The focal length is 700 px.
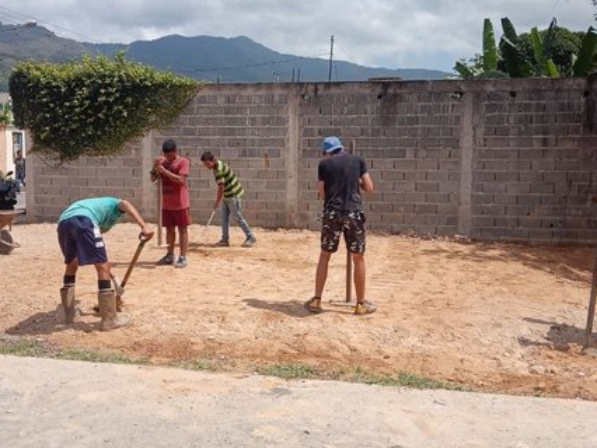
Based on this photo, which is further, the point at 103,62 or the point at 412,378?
the point at 103,62

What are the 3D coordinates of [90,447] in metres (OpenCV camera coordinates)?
(-1.13, 1.21, 3.84)

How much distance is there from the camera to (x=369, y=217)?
1190 cm

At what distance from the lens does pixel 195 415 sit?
430 centimetres

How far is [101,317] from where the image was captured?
243 inches

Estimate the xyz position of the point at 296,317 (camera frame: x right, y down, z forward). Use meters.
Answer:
(-0.02, 0.86, 6.55)

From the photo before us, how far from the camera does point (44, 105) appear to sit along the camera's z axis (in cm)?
1309

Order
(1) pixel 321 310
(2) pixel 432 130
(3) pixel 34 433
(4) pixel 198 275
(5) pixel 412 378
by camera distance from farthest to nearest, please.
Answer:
(2) pixel 432 130
(4) pixel 198 275
(1) pixel 321 310
(5) pixel 412 378
(3) pixel 34 433

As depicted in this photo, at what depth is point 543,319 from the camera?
6680 millimetres

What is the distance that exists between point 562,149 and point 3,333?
861 cm

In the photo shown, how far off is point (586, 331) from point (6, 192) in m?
10.0

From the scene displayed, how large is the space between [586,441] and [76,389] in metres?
3.19

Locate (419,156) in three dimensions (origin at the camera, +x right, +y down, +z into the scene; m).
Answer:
(2.01, -1.13, 11.62)

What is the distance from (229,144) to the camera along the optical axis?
40.8 ft

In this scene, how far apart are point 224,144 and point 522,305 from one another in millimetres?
6771

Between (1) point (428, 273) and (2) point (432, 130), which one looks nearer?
(1) point (428, 273)

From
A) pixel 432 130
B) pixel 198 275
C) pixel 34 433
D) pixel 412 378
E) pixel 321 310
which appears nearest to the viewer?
pixel 34 433

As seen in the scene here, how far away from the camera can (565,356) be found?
18.9ft

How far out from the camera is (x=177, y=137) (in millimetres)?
12674

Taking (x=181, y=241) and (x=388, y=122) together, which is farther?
(x=388, y=122)

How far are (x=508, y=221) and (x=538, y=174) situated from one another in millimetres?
893

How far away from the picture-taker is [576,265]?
966cm

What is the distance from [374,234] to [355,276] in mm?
5291
